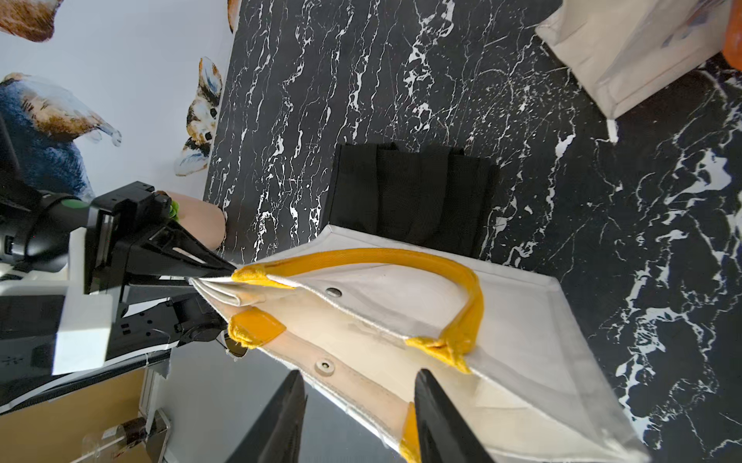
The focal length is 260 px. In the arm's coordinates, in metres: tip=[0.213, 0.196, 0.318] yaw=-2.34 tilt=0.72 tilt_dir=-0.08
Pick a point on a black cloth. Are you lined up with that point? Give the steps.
Black cloth: pixel (410, 191)
Where the gripper would land, going straight down: (416, 335)
Offset right in the picture: about -0.076 m
Offset up in the picture: about 0.131 m
Picture right, in the arm's axes = (cos(yaw), sin(yaw)) = (cos(-2.34), sin(-2.34)) = (-0.696, -0.718)
Picture up, in the arm's axes = (-sin(yaw), cos(yaw)) = (0.718, -0.696)
Move = offset right * picture right + offset up * picture up = -0.076 * (-0.696, -0.718) + 0.131 * (0.718, -0.696) = (0.147, -0.037) m
New position = tip + move = (0.213, 0.196) + (0.147, -0.037) = (0.360, 0.159) m
Distance to move = sqrt(0.147^2 + (-0.037)^2) = 0.152 m
Lined up (within 0.02 m)? 0.152 >= 0.02, so no
